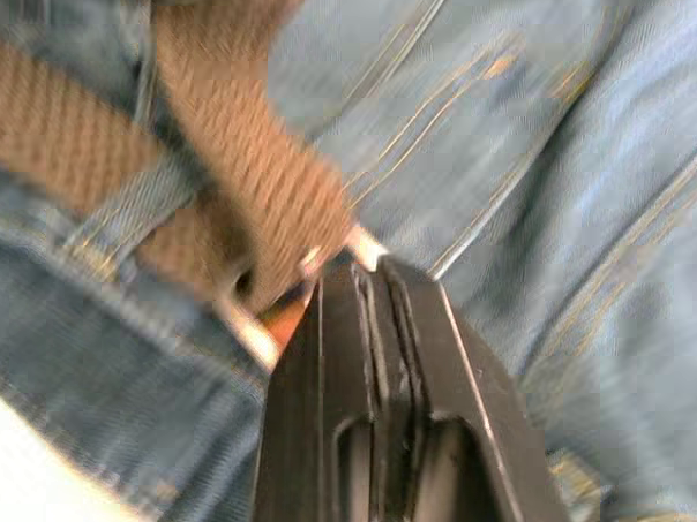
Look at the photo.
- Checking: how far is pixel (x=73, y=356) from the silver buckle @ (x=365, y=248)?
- That's roughly 8.6 centimeters.
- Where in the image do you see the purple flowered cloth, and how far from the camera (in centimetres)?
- There isn't a purple flowered cloth in this view.
